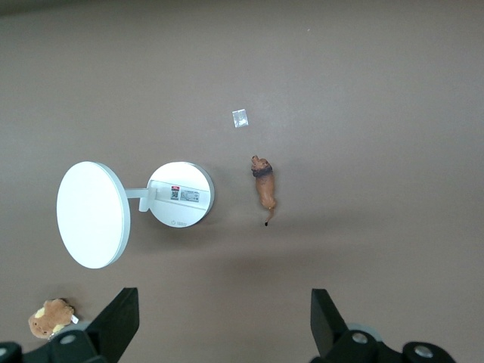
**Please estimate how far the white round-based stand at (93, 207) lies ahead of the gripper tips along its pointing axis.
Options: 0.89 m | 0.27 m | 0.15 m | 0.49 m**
0.15 m

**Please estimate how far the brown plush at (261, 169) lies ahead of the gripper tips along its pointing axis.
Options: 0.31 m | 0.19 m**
0.31 m

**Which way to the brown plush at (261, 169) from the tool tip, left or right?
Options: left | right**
right

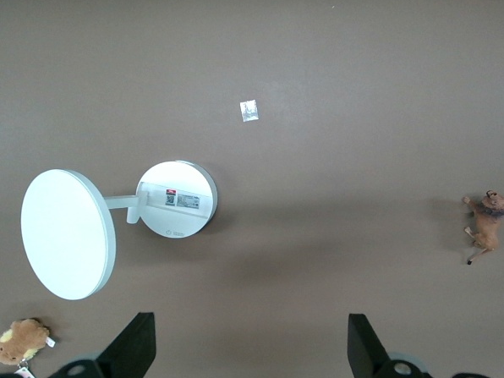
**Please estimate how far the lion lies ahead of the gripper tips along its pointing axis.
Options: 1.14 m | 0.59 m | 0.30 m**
0.30 m

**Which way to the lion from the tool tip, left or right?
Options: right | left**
right

